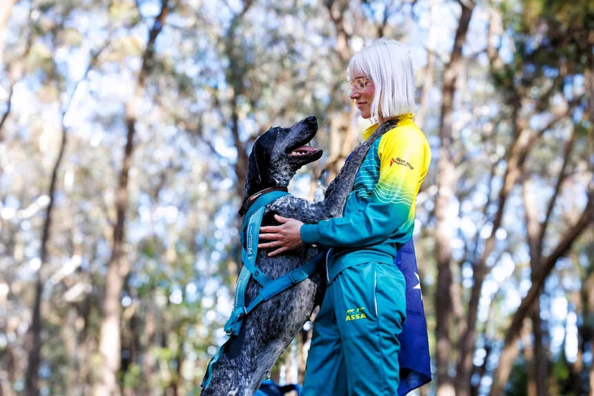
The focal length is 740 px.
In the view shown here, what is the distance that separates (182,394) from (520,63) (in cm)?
1439

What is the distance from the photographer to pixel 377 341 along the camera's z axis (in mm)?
2865

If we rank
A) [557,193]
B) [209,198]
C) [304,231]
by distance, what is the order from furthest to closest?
[209,198]
[557,193]
[304,231]

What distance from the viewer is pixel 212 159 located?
2400cm

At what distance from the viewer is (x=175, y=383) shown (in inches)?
788

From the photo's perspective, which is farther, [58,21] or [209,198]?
[209,198]

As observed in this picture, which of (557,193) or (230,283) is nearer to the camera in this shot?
(230,283)

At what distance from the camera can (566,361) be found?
23.7m

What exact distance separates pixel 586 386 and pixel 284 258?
74.3ft

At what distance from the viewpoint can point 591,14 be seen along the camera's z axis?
1375cm

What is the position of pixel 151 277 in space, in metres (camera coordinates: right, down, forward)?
(-3.52, 1.92, 17.83)

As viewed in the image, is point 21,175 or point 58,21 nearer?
point 58,21

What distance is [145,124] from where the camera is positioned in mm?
24953

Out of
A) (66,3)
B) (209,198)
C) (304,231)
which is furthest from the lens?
(209,198)

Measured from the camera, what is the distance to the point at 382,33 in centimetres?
1439

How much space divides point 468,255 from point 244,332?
21.9 metres

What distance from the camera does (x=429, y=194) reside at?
1636 cm

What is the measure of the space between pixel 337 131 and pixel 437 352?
4.29m

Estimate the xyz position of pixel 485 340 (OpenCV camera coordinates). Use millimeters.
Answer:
(5796, 4387, 22672)

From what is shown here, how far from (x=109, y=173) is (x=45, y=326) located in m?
11.2

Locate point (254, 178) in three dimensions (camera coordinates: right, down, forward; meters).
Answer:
(-0.20, -0.09, 3.54)

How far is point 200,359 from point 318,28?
8236mm

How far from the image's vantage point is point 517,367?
26328 millimetres
